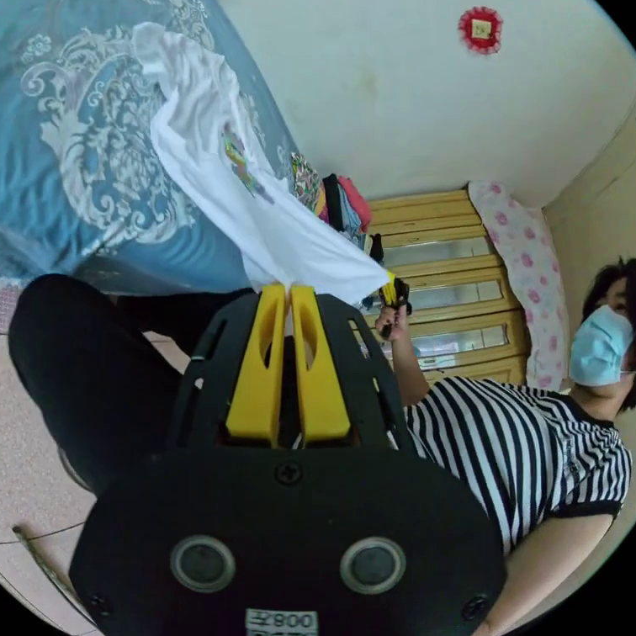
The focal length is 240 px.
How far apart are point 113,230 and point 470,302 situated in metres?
2.406

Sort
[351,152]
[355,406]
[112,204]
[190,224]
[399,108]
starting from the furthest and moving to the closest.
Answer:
[351,152]
[399,108]
[190,224]
[112,204]
[355,406]

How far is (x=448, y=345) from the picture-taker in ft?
6.675

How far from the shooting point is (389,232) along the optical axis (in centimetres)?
209.2

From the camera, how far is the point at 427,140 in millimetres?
1331

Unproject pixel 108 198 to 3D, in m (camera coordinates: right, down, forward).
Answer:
(-0.277, -0.155, 0.208)

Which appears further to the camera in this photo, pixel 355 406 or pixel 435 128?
pixel 435 128

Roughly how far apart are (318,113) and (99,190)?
138.8 centimetres

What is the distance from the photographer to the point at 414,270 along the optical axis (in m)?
2.060

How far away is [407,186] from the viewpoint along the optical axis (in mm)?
1952

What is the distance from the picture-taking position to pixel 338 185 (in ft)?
4.942

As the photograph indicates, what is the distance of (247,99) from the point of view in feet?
2.073

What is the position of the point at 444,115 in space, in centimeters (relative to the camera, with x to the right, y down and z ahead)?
(89.5, -128.8, 108.1)

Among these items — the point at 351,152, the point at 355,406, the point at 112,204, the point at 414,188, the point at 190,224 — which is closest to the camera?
the point at 355,406

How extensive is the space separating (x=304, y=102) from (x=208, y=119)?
3.035ft

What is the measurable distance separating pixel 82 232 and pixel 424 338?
7.616ft

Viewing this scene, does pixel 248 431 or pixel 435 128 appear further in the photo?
pixel 435 128

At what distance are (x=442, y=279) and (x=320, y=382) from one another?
2.256 meters

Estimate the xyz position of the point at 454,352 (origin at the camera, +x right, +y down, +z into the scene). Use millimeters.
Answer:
(1272, 331, 2013)

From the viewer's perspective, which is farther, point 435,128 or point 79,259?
point 435,128

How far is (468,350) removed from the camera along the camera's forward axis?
1971mm

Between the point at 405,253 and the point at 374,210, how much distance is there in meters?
0.503

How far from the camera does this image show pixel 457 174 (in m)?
1.763
